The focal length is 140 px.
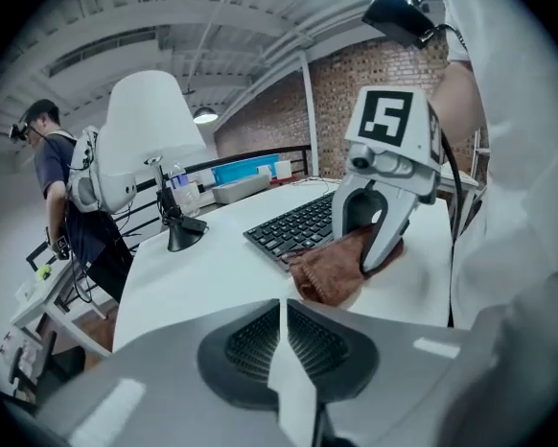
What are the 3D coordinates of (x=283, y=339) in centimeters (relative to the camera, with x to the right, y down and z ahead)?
(0.4, 11.2, 11.7)

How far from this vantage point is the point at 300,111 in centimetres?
222.2

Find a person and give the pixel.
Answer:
(61,176)

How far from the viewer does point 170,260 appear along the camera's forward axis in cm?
25.7

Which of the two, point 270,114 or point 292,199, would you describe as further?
point 270,114

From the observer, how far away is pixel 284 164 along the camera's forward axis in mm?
786

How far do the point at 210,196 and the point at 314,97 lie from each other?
95.26 inches

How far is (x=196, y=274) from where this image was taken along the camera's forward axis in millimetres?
212

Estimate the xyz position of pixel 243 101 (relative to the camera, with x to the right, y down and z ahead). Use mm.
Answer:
(-1000, -3391, 3291)

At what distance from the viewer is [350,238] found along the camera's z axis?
0.512ft

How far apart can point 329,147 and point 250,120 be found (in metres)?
2.538

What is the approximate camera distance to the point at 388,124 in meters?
0.098

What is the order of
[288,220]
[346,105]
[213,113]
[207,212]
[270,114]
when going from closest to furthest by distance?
[288,220] < [207,212] < [346,105] < [213,113] < [270,114]

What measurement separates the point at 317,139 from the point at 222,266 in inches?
99.49

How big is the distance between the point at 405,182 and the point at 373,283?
0.120 metres

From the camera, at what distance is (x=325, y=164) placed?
2.227 meters

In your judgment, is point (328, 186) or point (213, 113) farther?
point (213, 113)

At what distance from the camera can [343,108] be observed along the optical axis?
1.633 metres
